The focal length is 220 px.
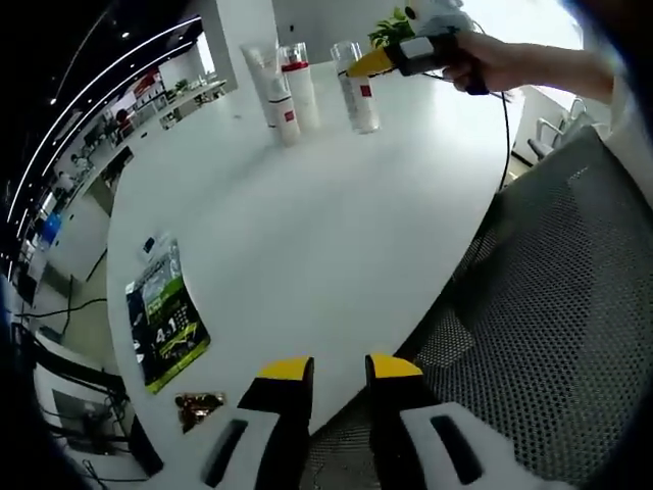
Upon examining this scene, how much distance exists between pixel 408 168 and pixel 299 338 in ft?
0.766

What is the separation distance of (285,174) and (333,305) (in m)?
0.189

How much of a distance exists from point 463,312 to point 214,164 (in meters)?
0.417

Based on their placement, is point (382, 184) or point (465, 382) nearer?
point (465, 382)

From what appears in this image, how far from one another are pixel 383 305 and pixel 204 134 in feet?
1.952

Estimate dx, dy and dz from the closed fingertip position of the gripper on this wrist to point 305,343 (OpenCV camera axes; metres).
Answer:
(-0.021, 0.015, 0.030)

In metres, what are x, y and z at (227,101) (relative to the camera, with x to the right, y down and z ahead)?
(-0.441, -0.629, 0.614)

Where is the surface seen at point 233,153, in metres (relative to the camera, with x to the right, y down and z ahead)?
(-0.185, -0.186, 0.322)

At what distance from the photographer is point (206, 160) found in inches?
12.93

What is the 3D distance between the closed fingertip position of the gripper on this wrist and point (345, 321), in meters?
0.037

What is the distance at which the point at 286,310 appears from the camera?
169 mm

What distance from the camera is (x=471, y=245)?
18.8 centimetres

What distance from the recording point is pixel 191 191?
281 millimetres

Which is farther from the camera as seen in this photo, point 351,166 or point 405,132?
point 405,132

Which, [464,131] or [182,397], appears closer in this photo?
[182,397]

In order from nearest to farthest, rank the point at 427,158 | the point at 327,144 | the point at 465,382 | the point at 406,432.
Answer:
the point at 406,432 < the point at 465,382 < the point at 427,158 < the point at 327,144

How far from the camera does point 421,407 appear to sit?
0.190 feet

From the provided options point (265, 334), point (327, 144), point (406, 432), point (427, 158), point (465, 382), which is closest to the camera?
point (406, 432)

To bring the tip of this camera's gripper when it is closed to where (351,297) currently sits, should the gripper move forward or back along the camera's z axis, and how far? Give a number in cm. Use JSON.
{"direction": "forward", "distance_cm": 4.6}

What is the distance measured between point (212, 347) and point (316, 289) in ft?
0.356

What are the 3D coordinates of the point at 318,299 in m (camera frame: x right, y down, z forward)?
(-0.014, 0.034, 0.172)

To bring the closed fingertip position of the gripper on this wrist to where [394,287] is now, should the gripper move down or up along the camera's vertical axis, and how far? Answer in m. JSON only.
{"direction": "up", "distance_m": 0.026}

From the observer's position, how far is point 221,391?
0.440ft

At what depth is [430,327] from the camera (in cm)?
15.3

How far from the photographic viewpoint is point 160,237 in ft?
0.773

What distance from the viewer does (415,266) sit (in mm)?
179

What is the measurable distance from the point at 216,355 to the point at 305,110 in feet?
1.192
